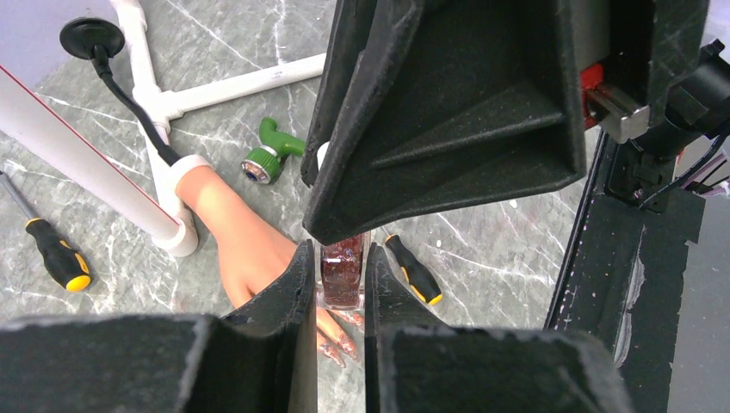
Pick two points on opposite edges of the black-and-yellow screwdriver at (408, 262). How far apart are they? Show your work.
Actual size: about 8.5 cm
Edges: (390, 236), (436, 302)
Size in pixels = sqrt((436 - 390)^2 + (302 - 236)^2) = 80 px
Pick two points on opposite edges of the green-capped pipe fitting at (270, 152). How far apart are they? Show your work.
Actual size: about 7.1 cm
Edges: (251, 180), (285, 132)
Size in pixels = sqrt((285 - 251)^2 + (180 - 132)^2) = 59 px
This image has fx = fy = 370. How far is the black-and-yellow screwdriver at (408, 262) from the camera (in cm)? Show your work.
Distance from the camera = focal length * actual size / size in pixels = 370 * 8.5 / 80 = 39.3 cm
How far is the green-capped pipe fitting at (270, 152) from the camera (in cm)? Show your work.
Distance from the camera = focal length * actual size / size in pixels = 370 * 7.1 / 59 = 44.5 cm
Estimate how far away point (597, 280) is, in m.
0.406
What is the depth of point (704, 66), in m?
0.356
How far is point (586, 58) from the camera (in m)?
0.085
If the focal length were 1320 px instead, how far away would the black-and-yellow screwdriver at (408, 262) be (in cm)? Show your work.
Distance from the camera = focal length * actual size / size in pixels = 1320 * 8.5 / 80 = 140.2 cm
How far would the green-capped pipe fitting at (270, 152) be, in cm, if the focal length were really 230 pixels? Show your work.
Distance from the camera = focal length * actual size / size in pixels = 230 * 7.1 / 59 = 27.7 cm
